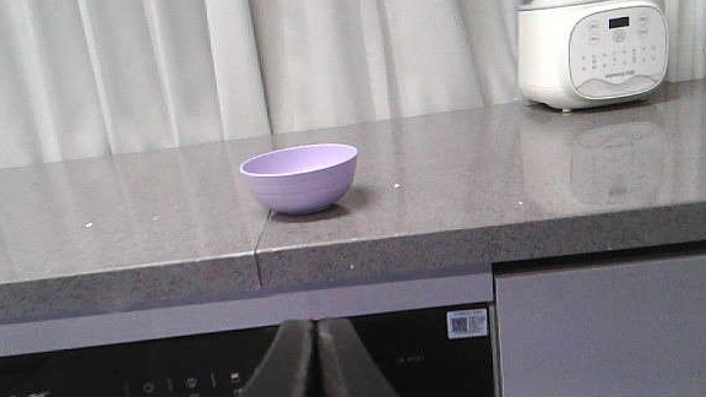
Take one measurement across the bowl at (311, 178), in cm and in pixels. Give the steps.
True span ≈ 11.1 cm
Endpoints: (249, 185), (353, 174)
Apparent span = √((353 - 249)² + (185 - 174)²) = 105 px
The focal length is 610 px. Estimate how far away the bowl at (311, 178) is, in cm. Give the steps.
Depth = focal length · true span / apparent span = 610 · 11.1 / 105 = 64.5 cm
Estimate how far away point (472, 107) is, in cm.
116.7
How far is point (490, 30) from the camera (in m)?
1.14
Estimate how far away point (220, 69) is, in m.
1.16
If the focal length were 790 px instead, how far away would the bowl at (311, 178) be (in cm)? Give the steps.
Depth = focal length · true span / apparent span = 790 · 11.1 / 105 = 83.5 cm
